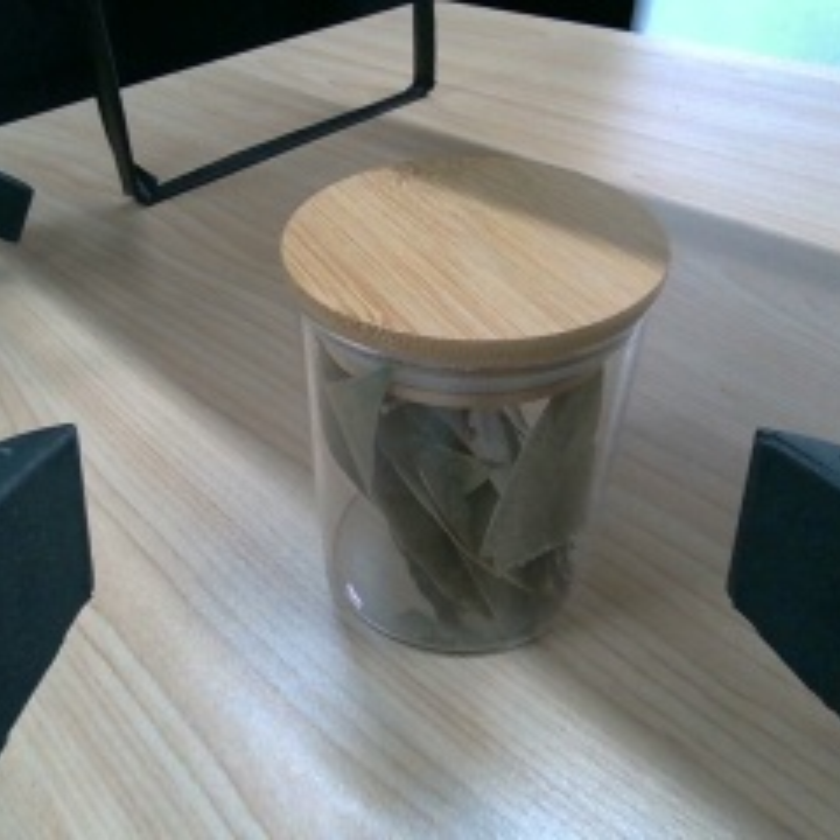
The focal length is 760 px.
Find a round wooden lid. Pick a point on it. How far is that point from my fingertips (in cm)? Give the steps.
Where the fingertips would meet: pixel (401, 463), depth ≈ 11.2 cm
Round wooden lid: pixel (474, 260), depth ≈ 12.8 cm
Ahead = object depth - fingertip depth = 12.8 - 11.2 = 1.6 cm
Right of the fingertips ≈ 1.4 cm
Down from the fingertips ≈ -3.3 cm
Distance = √(ahead² + right² + down²) = √(1.6² + 1.4² + (-3.3)²) = 3.9 cm
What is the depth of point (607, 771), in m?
0.146
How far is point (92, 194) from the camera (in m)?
0.368
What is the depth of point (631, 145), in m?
0.374
